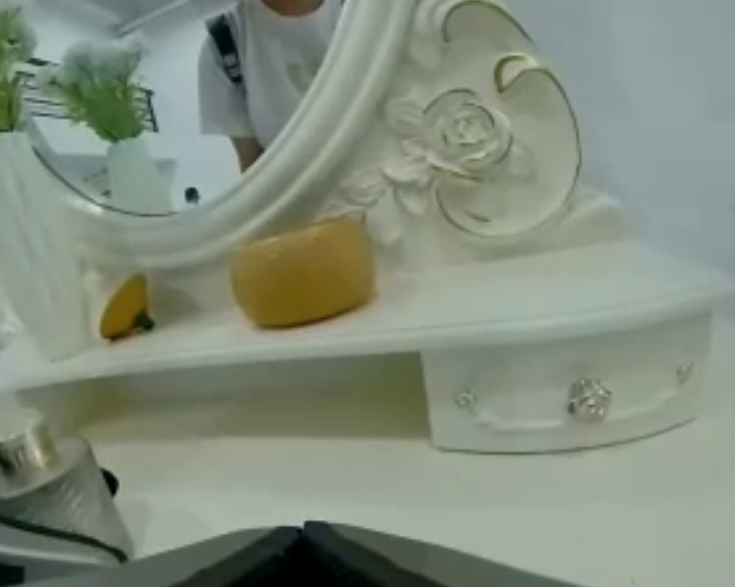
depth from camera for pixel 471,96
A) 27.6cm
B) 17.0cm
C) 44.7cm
A

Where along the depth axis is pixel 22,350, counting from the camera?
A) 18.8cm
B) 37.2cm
B

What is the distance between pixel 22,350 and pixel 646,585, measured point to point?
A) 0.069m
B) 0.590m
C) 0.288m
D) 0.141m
B

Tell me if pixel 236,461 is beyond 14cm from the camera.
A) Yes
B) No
A

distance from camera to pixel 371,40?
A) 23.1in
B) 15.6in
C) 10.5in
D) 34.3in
C

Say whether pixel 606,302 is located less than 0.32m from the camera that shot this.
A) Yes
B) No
A

